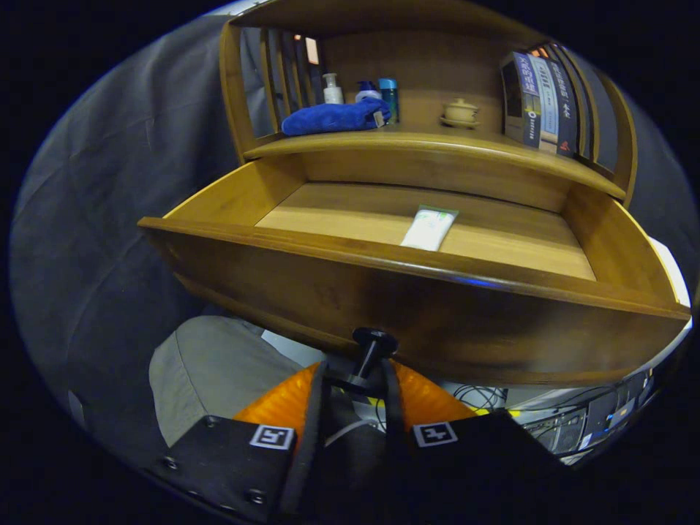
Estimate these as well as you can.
How far back from the lens is pixel (535, 175)? Reply in plain English. I'd say 260 mm.
Work out how far pixel (516, 202) is from the camera's viewpoint. Reply in plain English. Approximately 313 mm.
distance camera pixel (307, 168)
Reply in plain English. Approximately 421 mm.
Say whether pixel (524, 260) is located less than 400 mm from the camera that shot this. Yes.
What distance separates pixel (227, 269) from the camera? Reply in plain English. 141 mm or so.
Which lies at a shorter distance from the camera: pixel (323, 120) or pixel (241, 276)? Reply in plain English. pixel (241, 276)
